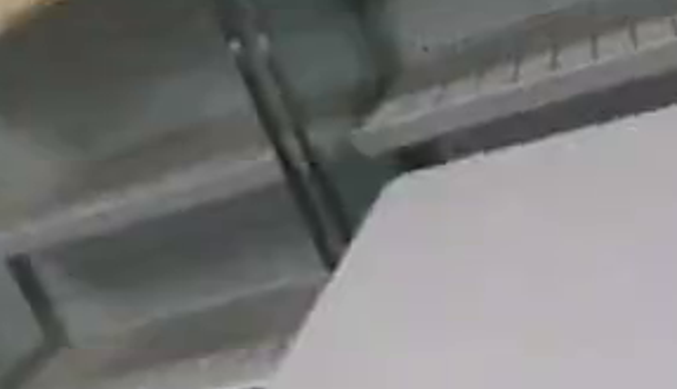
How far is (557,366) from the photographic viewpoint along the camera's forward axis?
1.132 feet

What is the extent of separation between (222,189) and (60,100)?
623mm

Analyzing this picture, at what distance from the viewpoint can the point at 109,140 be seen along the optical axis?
169.0 cm

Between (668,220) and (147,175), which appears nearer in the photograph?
(668,220)

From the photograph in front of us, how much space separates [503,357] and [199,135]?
117.9cm

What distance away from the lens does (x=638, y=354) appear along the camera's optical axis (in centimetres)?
32.9

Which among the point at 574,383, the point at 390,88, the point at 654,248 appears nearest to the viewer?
the point at 574,383

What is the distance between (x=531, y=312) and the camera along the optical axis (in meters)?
0.399

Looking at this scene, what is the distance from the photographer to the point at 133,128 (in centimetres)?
166.5

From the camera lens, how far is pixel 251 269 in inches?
67.12

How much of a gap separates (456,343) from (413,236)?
0.540 feet

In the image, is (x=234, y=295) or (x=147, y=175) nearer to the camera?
(x=147, y=175)

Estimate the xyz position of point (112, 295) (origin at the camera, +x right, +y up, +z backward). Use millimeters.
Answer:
(-491, -231, -1840)

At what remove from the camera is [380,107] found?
127.5 cm

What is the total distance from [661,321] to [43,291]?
1.744 metres

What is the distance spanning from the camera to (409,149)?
1445mm

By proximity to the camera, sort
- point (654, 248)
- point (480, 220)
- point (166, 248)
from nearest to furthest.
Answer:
point (654, 248) < point (480, 220) < point (166, 248)

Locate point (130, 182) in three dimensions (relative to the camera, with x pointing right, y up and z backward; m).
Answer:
(-0.330, 0.015, -1.371)

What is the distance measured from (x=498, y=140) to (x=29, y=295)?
1.124 m

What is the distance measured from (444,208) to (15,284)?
1.498 m

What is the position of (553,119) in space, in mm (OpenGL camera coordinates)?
(388, 137, -1380)

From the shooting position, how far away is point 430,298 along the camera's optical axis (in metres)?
0.460

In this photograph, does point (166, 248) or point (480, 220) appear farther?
point (166, 248)
